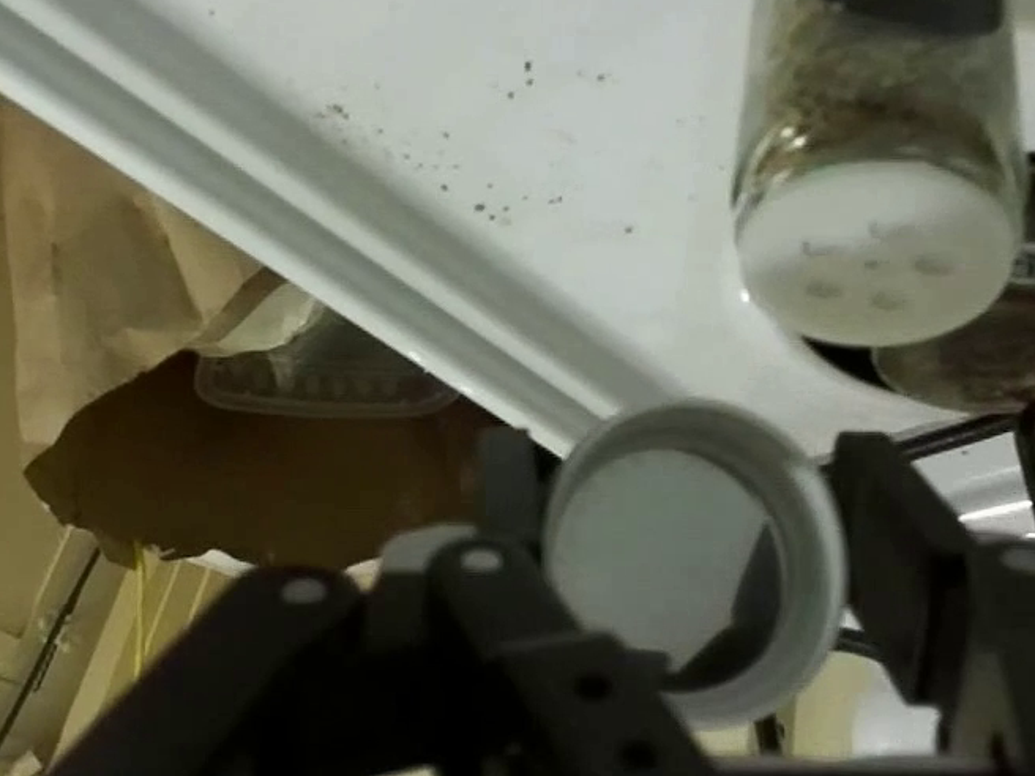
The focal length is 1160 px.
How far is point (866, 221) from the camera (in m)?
0.164
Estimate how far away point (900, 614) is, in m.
0.141
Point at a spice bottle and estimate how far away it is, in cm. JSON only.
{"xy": [878, 177], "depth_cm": 15.8}
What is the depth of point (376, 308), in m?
0.325
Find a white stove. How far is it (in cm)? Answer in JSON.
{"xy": [393, 51], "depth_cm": 27.4}
